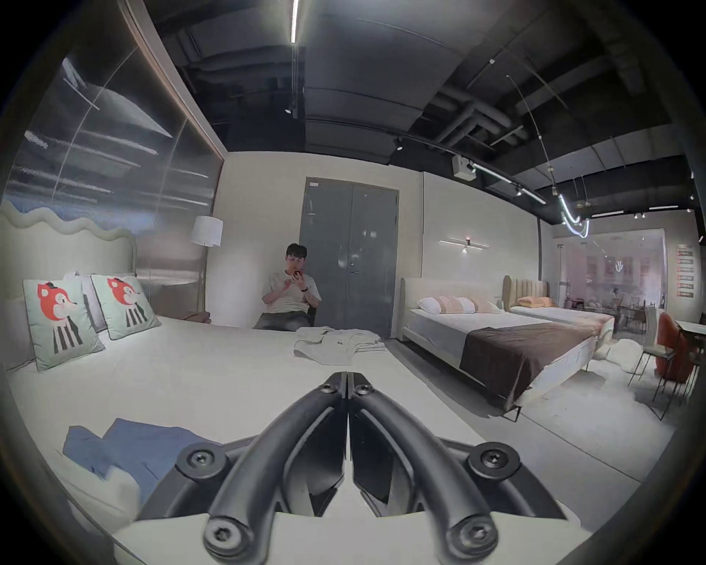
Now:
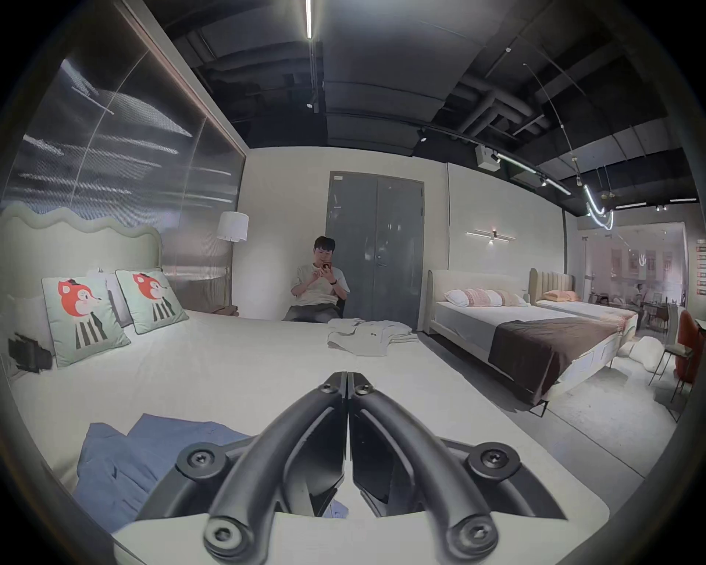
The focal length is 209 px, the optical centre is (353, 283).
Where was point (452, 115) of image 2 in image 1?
[430, 125]
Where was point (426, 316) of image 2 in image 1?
[399, 323]
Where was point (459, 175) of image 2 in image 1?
[434, 184]
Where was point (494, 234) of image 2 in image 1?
[468, 242]
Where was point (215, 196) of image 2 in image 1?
[191, 199]
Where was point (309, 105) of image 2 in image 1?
[288, 110]
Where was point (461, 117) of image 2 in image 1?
[439, 127]
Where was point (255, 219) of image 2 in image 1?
[229, 224]
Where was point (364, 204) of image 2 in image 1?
[338, 211]
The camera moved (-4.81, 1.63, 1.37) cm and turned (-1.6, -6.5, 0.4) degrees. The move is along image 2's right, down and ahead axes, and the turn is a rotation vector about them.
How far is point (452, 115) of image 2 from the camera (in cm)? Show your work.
In image 1: (430, 125)
Lens distortion: too large to triangulate
Depth by eye ≈ 256.7 cm
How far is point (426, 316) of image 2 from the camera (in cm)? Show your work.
In image 1: (399, 323)
Lens distortion: small
With the camera's turn undone = (399, 323) rotated by (1.6, 6.5, -0.4) degrees = (425, 318)
Shift in y = 318 − 316 = 2 px, too small to triangulate
Depth by eye ≈ 298.1 cm
